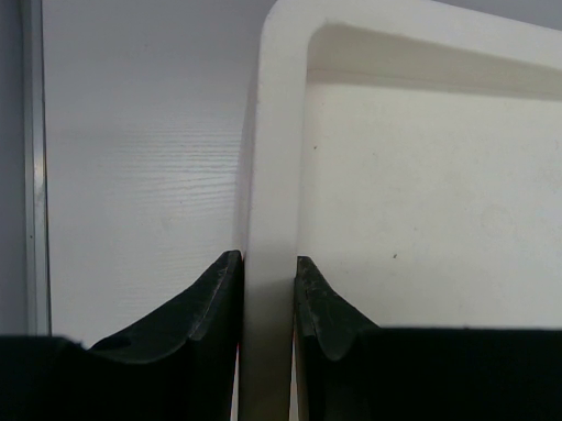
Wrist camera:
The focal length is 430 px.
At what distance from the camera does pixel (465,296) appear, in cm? 16.6 cm
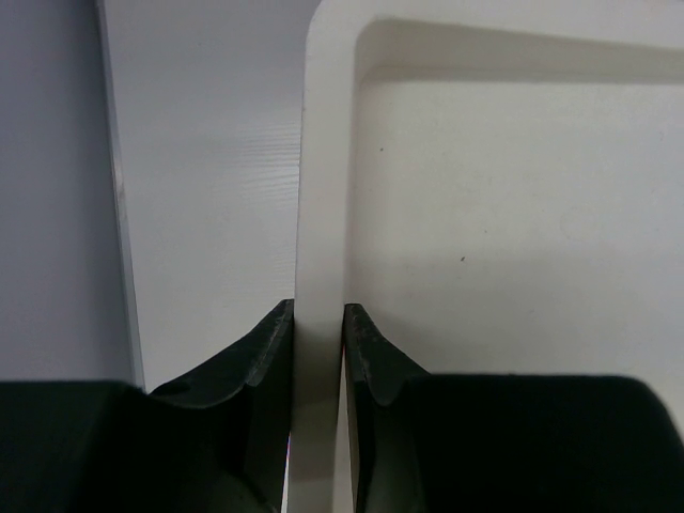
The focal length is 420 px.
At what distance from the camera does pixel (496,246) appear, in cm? 14.8 cm
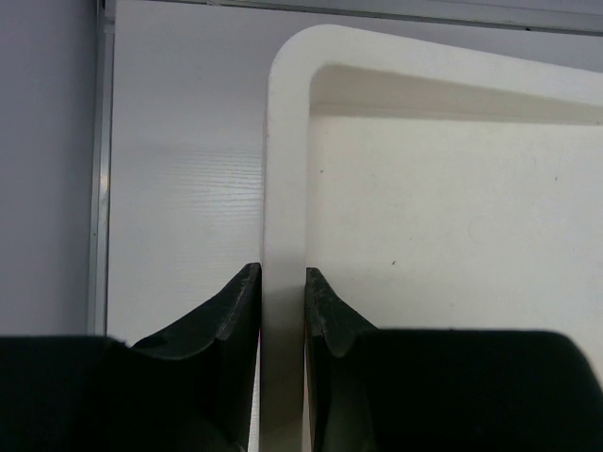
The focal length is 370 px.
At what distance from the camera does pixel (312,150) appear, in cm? 15.4 cm
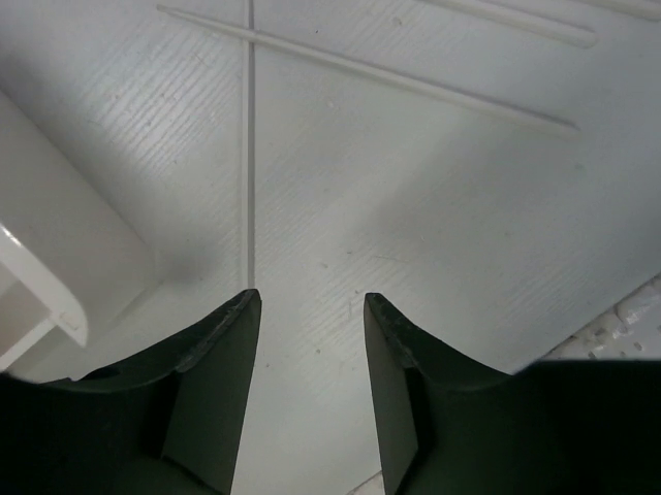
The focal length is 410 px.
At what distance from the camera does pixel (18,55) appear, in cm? 20.8 cm
